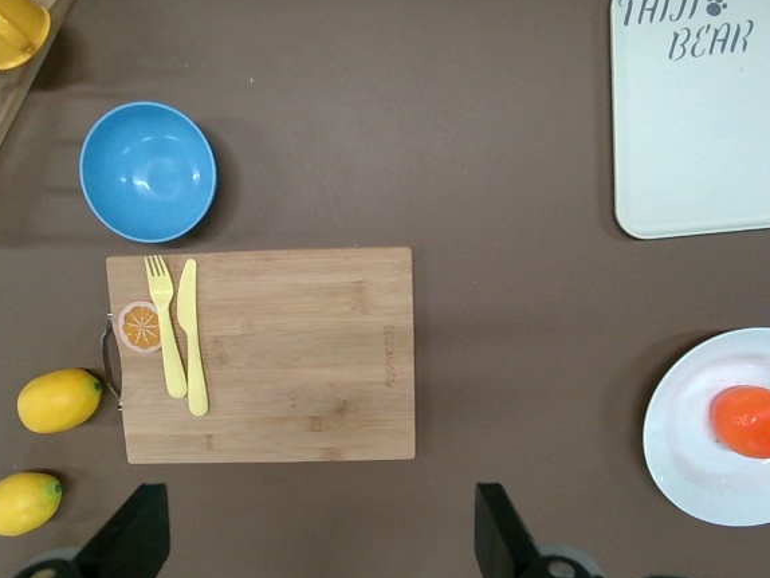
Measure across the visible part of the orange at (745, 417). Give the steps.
Real size ≈ 7.2 cm
Edges: (745, 385), (745, 455)
Apparent size = 455 − 385 = 70 px
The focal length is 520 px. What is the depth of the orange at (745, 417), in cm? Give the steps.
Depth = focal length × real size ÷ apparent size = 520 × 7.2 ÷ 70 = 53.5 cm
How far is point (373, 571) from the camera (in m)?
0.614
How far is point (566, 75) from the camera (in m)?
0.531
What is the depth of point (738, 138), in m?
0.534
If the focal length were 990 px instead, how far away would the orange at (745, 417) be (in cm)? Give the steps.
Depth = focal length × real size ÷ apparent size = 990 × 7.2 ÷ 70 = 101.8 cm
